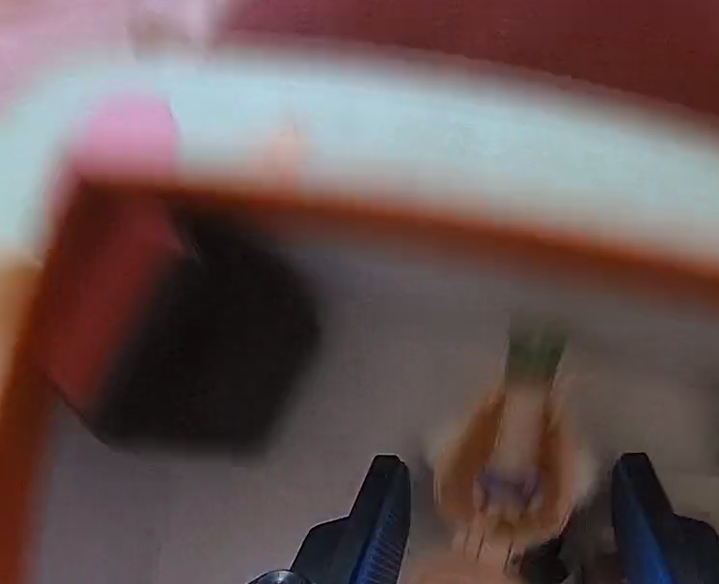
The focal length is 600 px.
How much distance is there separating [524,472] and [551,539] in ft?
0.047

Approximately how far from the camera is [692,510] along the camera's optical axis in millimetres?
112

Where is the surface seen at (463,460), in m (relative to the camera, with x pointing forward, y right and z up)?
(0.106, 0.019, -0.031)

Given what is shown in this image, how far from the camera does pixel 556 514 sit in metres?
0.099

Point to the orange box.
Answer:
[607,252]

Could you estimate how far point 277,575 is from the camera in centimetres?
8.0

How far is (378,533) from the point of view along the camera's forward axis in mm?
89

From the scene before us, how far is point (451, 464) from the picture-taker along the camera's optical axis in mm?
106

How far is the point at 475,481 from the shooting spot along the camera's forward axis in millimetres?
105

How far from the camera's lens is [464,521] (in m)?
0.104

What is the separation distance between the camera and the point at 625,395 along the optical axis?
13.5 centimetres

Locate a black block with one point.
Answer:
[202,358]

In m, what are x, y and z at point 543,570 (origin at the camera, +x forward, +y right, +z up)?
(0.102, 0.034, -0.054)
